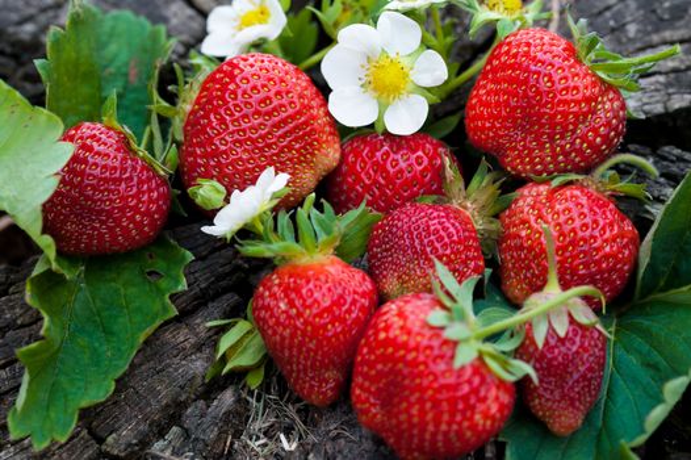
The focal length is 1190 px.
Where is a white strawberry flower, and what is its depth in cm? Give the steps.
Location: (382, 74)
Edges: (329, 100), (435, 51)
Span in pixels = √((435 − 329)² + (100 − 51)²) = 117 px
Real span ≈ 2.7 cm
Distance = focal length × real span / span in pixels = 1190 × 2.7 / 117 = 27.5 cm
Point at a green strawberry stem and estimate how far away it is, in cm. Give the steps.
Location: (535, 312)
Edges: (473, 338), (597, 288)
Span in pixels = √((597 − 473)² + (338 − 288)²) = 134 px
Real span ≈ 2.6 cm
Distance = focal length × real span / span in pixels = 1190 × 2.6 / 134 = 23.1 cm
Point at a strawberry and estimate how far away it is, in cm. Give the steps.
Location: (552, 101)
Edges: (468, 130), (675, 51)
Span in pixels = √((675 − 468)² + (130 − 51)²) = 222 px
Real span ≈ 4.9 cm
Distance = focal length × real span / span in pixels = 1190 × 4.9 / 222 = 26.3 cm
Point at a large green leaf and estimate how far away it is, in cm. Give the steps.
Location: (89, 333)
Edges: (13, 435), (163, 238)
Span in pixels = √((163 − 13)² + (435 − 238)²) = 248 px
Real span ≈ 5.4 cm
Distance = focal length × real span / span in pixels = 1190 × 5.4 / 248 = 25.9 cm
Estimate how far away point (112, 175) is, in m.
0.258
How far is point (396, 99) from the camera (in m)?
0.275
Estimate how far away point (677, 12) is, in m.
0.314
